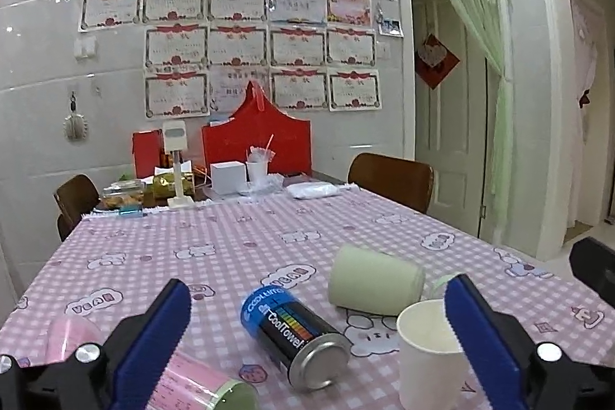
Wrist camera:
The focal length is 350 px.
If the photo is rotated 180 degrees, on which side of the pale green bottle at (378, 280) does the pink bottle at (196, 400) appear, left or right?
Right
If the pale green bottle at (378, 280) and the pink bottle at (196, 400) got mixed up and traded places, where would the pale green bottle at (378, 280) sit relative to the pink bottle at (196, 400) afterward, left or right?
Left
If pixel rows were numbered from the bottom of the photo upward, which of the pink bottle at (196, 400) or the pale green bottle at (378, 280) would sit on a lower-numbered row?
The pink bottle
If an editor dragged the two together until they overlapped, respecting occlusion by depth, which of the pale green bottle at (378, 280) or the pink bottle at (196, 400) would get covered?
The pale green bottle
